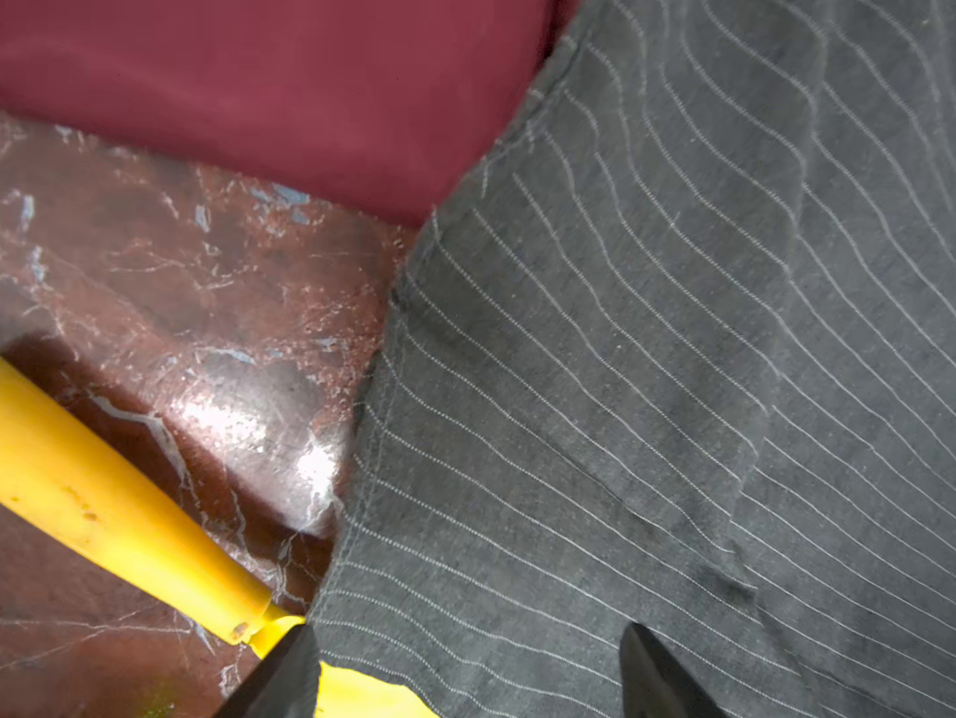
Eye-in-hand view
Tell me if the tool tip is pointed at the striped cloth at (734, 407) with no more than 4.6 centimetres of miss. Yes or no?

no

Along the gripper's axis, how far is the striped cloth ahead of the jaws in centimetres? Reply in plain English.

Roughly 7.3 centimetres ahead of the tips.

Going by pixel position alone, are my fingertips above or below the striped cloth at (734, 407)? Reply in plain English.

In the photo, the fingertips are below the striped cloth at (734, 407).

